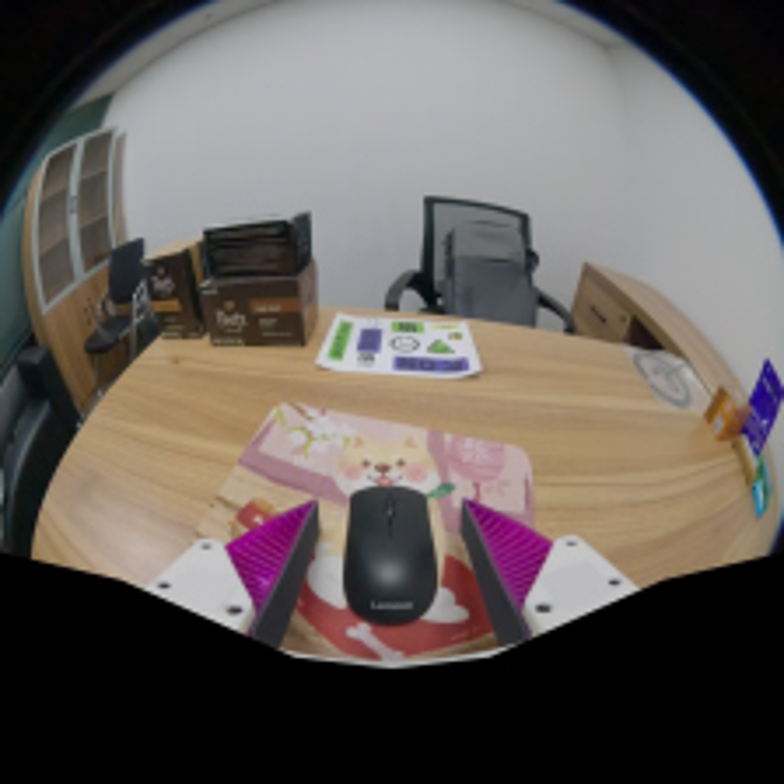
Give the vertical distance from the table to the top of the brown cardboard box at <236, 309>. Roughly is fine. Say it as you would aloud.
nine centimetres
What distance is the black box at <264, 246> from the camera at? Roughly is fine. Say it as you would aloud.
thirty-one centimetres
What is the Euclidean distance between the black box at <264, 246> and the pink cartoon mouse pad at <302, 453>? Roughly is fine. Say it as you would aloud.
twenty-four centimetres
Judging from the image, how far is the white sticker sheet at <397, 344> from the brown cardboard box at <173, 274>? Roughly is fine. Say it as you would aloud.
thirty-five centimetres
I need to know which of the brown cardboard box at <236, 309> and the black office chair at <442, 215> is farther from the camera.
the black office chair
